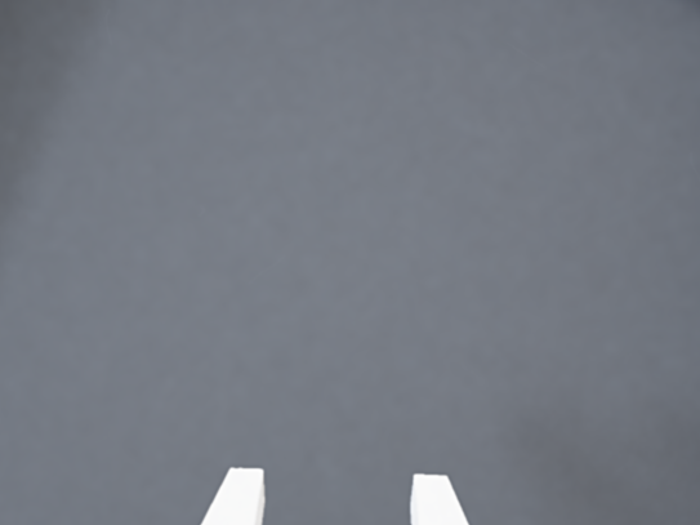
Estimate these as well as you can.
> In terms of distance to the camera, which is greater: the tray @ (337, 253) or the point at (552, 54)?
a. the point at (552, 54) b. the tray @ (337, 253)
a
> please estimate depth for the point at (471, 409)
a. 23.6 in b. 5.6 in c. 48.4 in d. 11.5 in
b
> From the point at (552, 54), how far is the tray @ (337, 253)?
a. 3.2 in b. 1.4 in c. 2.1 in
a
